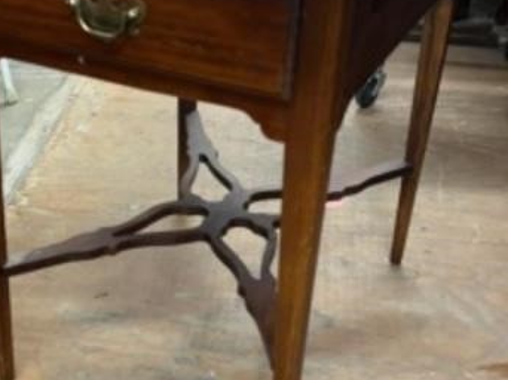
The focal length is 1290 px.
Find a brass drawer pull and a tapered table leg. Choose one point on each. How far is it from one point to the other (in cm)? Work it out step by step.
Brass drawer pull: pixel (106, 12), depth ≈ 163.8 cm
Tapered table leg: pixel (305, 210), depth ≈ 166.4 cm
Offset in the image plane ≈ 35.6 cm
Depth offset = 166.4 - 163.8 = 2.6 cm
Distance = √(offset in the image plane² + depth offset²) = √(35.6² + 2.6²) = 35.7 cm
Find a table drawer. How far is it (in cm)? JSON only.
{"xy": [162, 3], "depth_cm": 160.4}
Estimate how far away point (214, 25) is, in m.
1.582
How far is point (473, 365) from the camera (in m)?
2.276
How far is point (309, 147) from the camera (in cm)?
161.3
